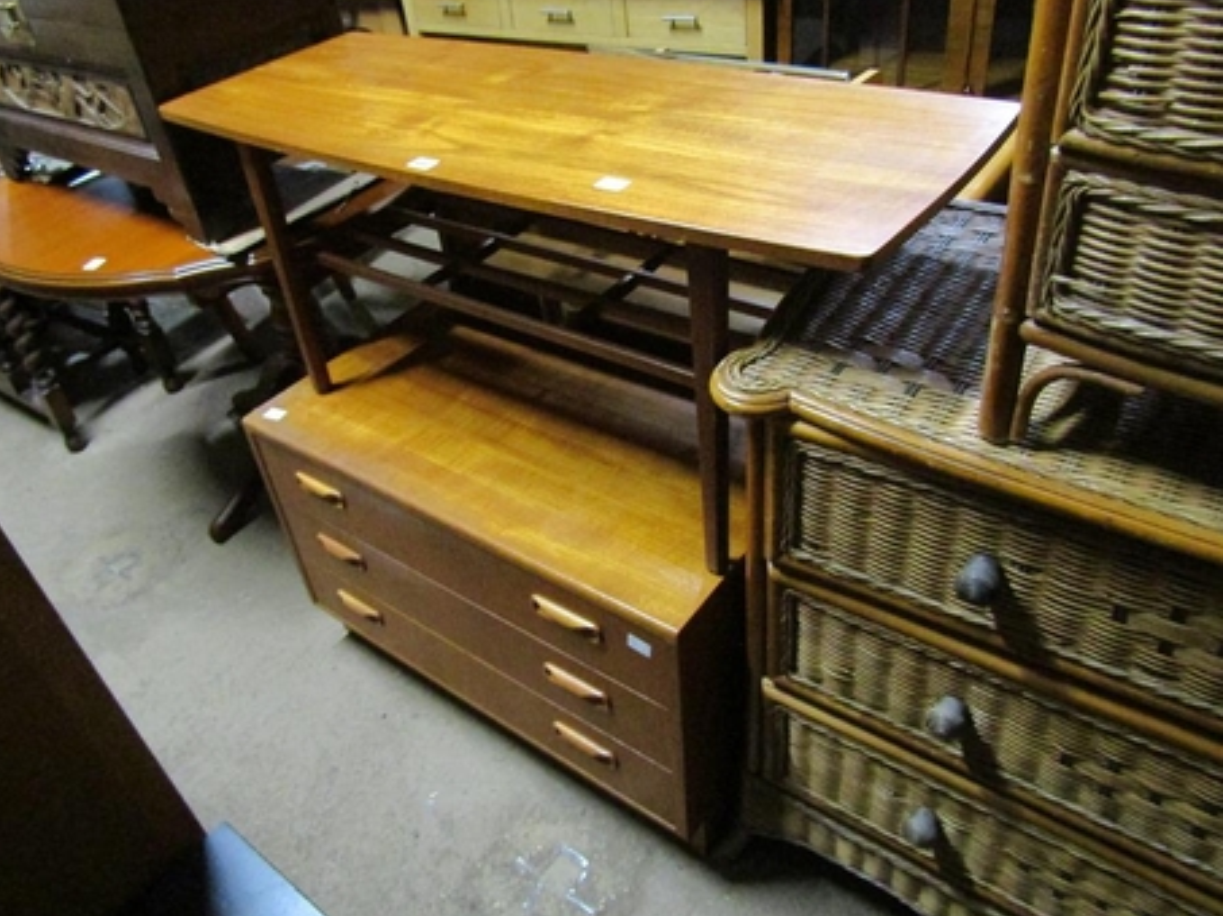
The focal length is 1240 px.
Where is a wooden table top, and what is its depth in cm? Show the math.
Position in the image: (624, 139)
Edges: (163, 106), (973, 171)
Size in pixels = sqrt((973 - 163)^2 + (171 - 106)^2) = 813 px
Real size ≈ 107.8 cm
Distance = focal length * real size / size in pixels = 1240 * 107.8 / 813 = 164.4 cm
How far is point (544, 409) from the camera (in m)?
2.156
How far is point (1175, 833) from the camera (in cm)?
151.8
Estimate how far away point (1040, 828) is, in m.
1.629
